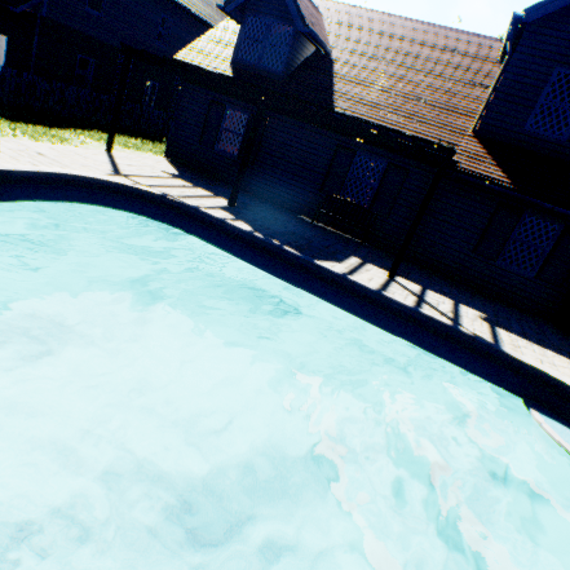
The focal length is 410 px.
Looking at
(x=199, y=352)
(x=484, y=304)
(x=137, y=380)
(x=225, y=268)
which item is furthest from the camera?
(x=484, y=304)

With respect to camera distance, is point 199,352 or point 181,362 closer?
point 181,362

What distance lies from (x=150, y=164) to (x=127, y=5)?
1270 centimetres

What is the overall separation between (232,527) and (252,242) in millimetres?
5885

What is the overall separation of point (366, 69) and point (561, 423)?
39.6 feet

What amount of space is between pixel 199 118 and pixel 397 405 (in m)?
12.0

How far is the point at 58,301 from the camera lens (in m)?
8.76

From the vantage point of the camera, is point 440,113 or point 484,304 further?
point 440,113

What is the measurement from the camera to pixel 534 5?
10.5 meters

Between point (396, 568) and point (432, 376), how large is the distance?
12.8 feet

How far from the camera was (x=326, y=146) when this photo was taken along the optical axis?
1351 centimetres

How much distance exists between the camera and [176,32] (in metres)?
23.8

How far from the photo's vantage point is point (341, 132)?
1320cm

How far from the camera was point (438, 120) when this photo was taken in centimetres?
1274

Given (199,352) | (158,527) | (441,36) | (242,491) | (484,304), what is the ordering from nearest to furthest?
(158,527), (242,491), (199,352), (484,304), (441,36)

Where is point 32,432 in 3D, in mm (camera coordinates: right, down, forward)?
(-3576, 2078, 5641)

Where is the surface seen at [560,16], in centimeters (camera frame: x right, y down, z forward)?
(687, -677, 1080)

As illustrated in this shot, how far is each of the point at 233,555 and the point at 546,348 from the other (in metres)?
7.91

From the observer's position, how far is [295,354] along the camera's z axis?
9793 mm

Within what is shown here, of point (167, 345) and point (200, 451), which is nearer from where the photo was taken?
point (200, 451)

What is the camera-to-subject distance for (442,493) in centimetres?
666

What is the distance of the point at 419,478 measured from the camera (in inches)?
266

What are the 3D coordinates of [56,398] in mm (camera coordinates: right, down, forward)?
(-3638, 1795, 6336)
